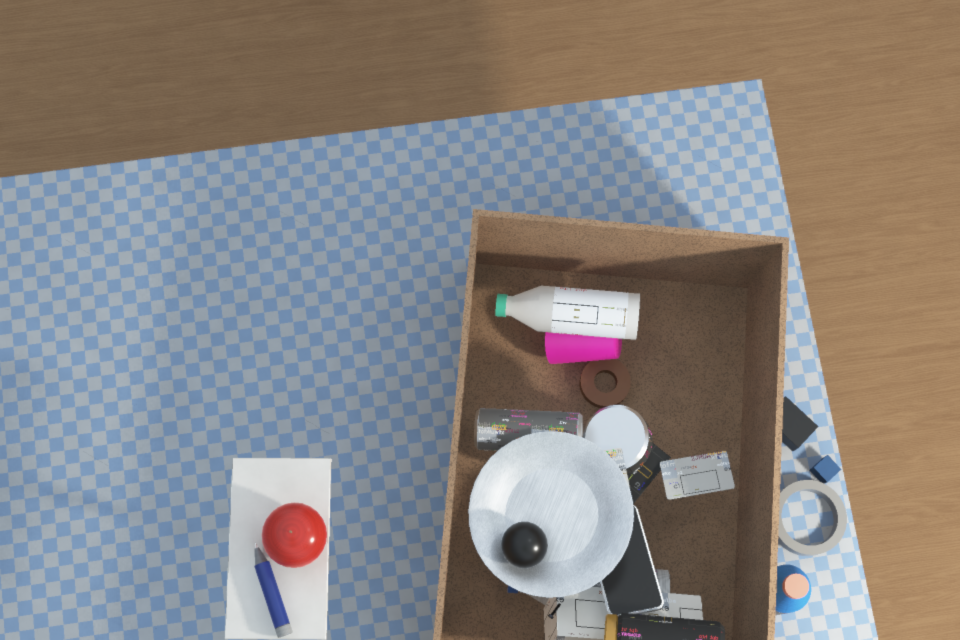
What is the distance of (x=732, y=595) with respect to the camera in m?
1.919

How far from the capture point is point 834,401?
105.01 inches

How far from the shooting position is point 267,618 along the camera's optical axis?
1694mm

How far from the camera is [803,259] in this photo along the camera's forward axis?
273.2 cm

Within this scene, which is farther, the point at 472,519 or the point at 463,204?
the point at 463,204

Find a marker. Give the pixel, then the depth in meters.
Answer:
(271,594), 1.682 meters

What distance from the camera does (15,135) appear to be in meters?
2.755

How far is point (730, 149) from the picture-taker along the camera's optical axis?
2074 millimetres

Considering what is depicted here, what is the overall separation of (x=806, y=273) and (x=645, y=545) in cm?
108.0

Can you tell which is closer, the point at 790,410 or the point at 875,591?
the point at 790,410

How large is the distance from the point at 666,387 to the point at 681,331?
0.083m

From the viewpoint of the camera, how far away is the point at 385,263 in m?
2.021

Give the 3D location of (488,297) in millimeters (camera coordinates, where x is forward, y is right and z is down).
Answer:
(2009, 12, -31)

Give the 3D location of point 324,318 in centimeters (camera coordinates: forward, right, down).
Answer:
(200.0, -21.6, -0.2)

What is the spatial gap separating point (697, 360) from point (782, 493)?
0.705ft

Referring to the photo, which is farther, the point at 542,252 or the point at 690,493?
the point at 542,252

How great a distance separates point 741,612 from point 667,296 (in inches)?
17.56

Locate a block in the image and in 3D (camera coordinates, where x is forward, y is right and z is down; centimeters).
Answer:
(795, 425), at (194.4, 42.6, 14.3)

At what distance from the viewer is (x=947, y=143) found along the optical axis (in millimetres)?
2796
